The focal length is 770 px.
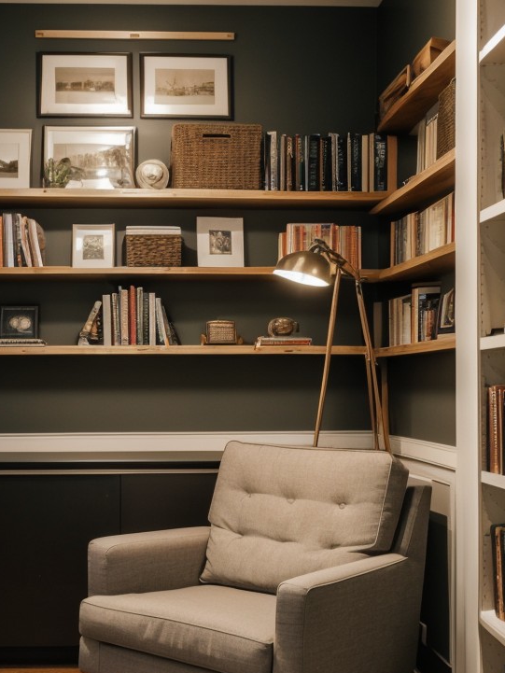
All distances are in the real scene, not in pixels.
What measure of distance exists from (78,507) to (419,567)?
138cm

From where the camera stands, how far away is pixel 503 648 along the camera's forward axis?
7.06ft

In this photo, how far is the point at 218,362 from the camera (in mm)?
3587

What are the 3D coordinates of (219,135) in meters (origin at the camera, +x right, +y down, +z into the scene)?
(-0.14, -0.87, 3.41)

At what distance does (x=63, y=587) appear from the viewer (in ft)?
9.87

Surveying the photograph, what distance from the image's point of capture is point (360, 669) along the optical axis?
216 cm

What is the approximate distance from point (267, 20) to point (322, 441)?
1.99 metres

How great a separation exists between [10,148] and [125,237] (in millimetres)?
714

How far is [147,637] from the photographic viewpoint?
220cm

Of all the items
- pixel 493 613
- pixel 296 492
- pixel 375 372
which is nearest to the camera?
pixel 493 613

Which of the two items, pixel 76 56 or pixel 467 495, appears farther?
pixel 76 56

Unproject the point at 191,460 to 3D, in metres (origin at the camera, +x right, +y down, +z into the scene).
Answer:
(-0.25, 0.51, 3.13)

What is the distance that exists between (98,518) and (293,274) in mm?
1246

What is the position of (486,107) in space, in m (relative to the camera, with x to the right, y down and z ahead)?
(0.66, -0.64, 2.25)

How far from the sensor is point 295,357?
11.8 ft

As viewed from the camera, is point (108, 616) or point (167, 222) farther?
point (167, 222)

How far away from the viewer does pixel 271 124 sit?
3673 mm

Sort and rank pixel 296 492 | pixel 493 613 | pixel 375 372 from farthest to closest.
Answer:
pixel 375 372 > pixel 296 492 > pixel 493 613

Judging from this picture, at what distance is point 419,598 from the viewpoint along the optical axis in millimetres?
2426

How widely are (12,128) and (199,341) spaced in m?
1.30

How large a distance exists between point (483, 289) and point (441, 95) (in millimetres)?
817

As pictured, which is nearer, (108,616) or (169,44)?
(108,616)

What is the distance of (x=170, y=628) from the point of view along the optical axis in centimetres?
217
